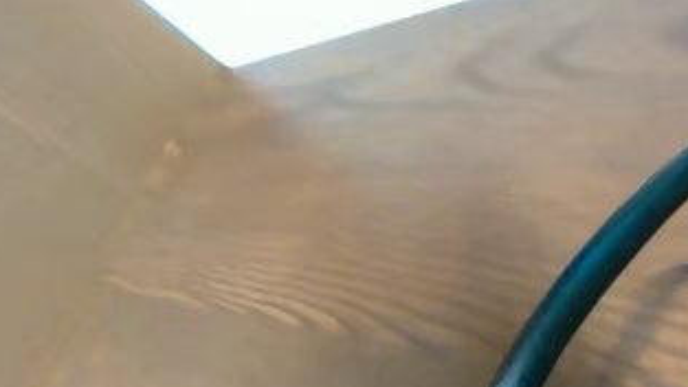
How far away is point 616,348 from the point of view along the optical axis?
37.0cm

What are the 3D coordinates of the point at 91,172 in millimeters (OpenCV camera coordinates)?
(-318, -23, 971)

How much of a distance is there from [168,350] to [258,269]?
13.5cm

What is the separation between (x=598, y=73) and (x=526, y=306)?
0.605 ft

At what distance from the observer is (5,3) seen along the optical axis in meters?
0.92

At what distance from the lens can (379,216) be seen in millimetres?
599

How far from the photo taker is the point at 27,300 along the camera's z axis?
921 mm

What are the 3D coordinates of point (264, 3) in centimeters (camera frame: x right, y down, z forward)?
(-8.8, -22.1, 88.5)

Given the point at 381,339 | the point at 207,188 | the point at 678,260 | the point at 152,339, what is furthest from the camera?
the point at 207,188

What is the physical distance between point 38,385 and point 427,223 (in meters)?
0.62

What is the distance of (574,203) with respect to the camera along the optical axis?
451 millimetres

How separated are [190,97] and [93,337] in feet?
1.17

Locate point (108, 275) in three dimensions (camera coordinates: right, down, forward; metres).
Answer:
(-0.299, 0.110, 0.963)

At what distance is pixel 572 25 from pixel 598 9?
0.076 ft

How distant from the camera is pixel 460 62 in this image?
2.104 feet

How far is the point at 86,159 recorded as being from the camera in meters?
0.97

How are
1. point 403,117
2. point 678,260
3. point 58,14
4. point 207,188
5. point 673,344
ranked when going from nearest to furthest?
point 673,344
point 678,260
point 403,117
point 207,188
point 58,14

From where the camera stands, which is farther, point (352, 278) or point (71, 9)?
point (71, 9)

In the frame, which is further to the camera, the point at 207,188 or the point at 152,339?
the point at 207,188

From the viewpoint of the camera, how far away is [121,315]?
0.87 meters

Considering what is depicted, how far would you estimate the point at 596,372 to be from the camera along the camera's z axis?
1.215 ft

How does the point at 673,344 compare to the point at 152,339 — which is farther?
the point at 152,339

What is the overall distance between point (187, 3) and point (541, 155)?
2.028 feet
